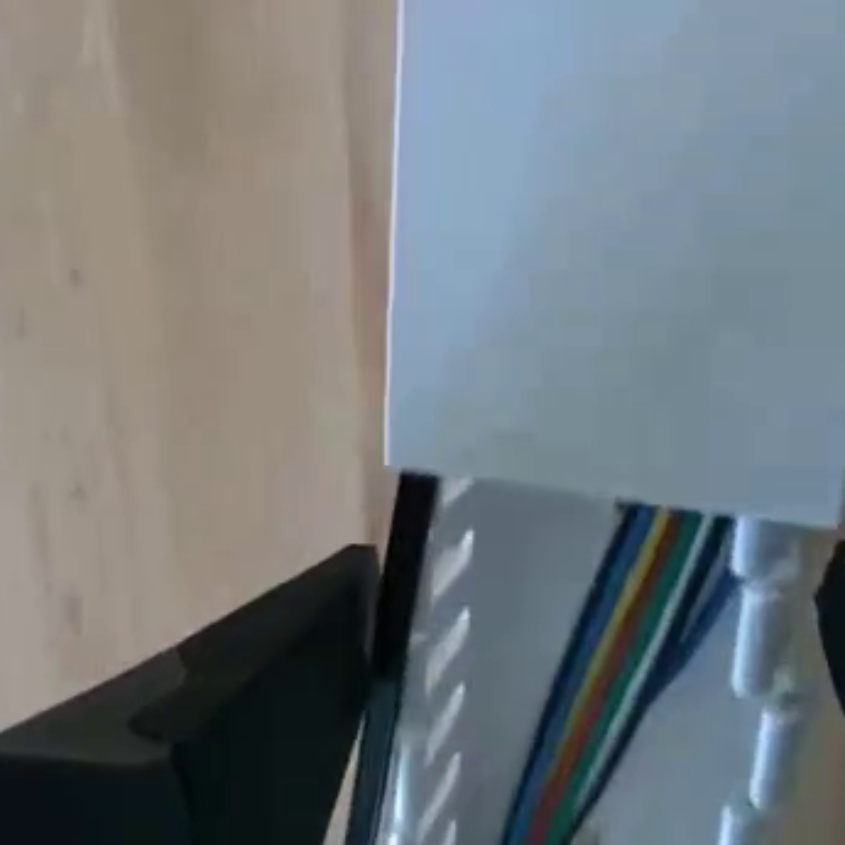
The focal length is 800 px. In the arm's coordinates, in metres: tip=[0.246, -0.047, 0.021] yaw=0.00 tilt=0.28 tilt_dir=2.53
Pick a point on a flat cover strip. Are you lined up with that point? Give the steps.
Flat cover strip: at (638, 241)
Spot straight below the gripper: (593, 581)
Offset right in the picture ≈ 0.007 m
Offset up in the picture ≈ 0.044 m
Picture right, in the arm's axes = (cos(yaw), sin(yaw)) = (cos(0.00), sin(0.00)) = (1.000, 0.000)
Picture up, in the arm's axes = (-sin(yaw), cos(yaw)) = (0.000, 1.000)
Move = offset right × picture right + offset up × picture up = 0.007 × (1.000, 0.000) + 0.044 × (0.000, 1.000) = (0.007, 0.044) m
New position = tip + move = (0.246, -0.047) + (0.007, 0.044) = (0.253, -0.003) m
Length of the move = √(0.007² + 0.044²) = 0.045 m
Lined up (within 0.02 m)? 0.045 ≥ 0.02, so no
